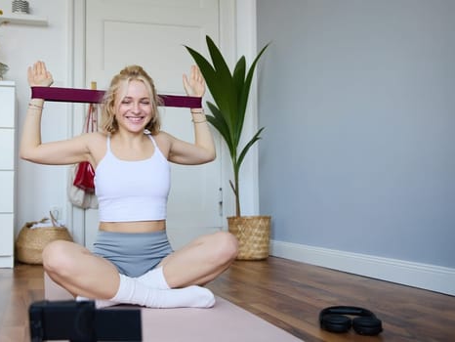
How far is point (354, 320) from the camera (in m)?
1.470
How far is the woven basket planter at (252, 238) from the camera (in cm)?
339.8
